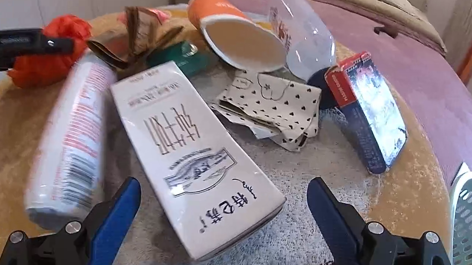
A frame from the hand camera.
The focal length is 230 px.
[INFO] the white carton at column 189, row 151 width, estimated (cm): 5.2
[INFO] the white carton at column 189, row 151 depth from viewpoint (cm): 12.4
